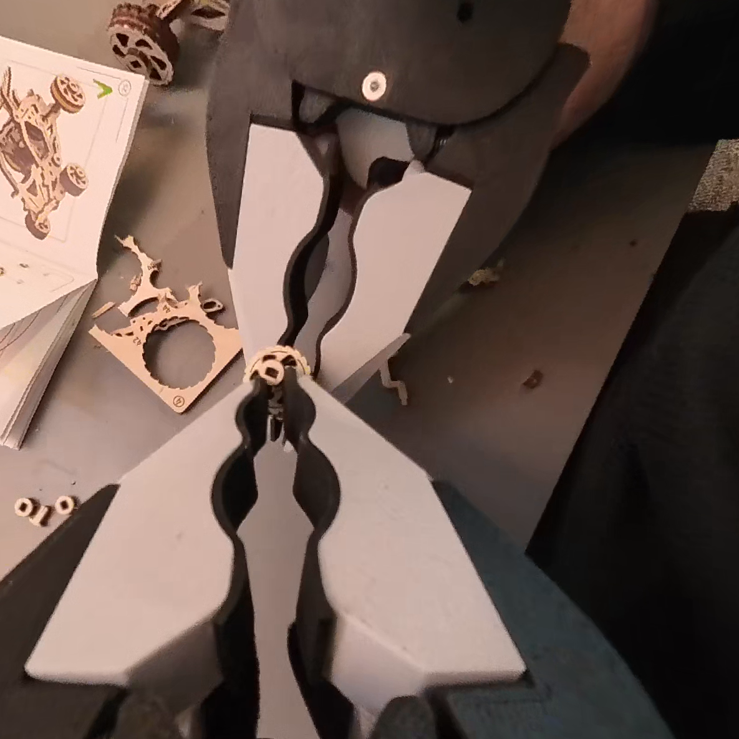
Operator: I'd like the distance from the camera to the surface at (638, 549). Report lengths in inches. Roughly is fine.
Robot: Along the camera's viewing axis, the surface at (638, 549) is 7in out.
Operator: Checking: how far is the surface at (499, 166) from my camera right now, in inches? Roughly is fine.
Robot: Seen from the camera, the surface at (499, 166) lies at a depth of 6in.
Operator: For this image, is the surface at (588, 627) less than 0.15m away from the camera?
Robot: Yes.
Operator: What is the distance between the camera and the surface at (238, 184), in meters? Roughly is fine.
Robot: Seen from the camera, the surface at (238, 184) lies at a depth of 0.15m.
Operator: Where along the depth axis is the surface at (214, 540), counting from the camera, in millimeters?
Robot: From where the picture was taken, the surface at (214, 540) is about 76mm away.
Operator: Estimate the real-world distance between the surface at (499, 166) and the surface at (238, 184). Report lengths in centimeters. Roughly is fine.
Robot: The straight-line distance between the surface at (499, 166) and the surface at (238, 184) is 7cm.
